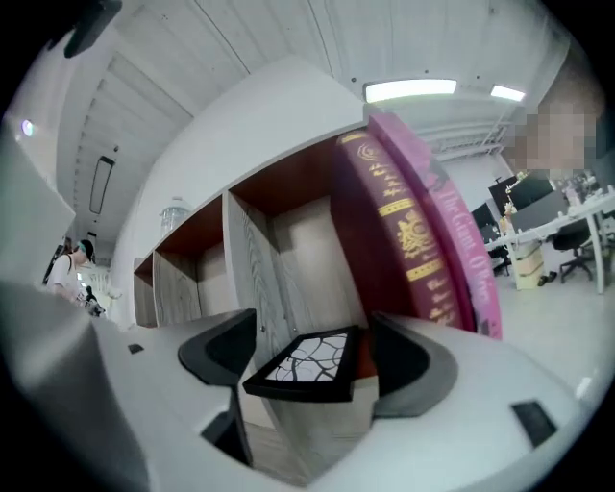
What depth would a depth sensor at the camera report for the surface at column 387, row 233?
9.7 centimeters.
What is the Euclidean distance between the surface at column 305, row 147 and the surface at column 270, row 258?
19.2 centimeters.
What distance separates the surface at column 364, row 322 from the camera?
22.0 centimeters.
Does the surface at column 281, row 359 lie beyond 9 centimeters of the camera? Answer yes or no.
Yes.
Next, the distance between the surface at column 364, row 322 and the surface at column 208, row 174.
67.4 centimeters.
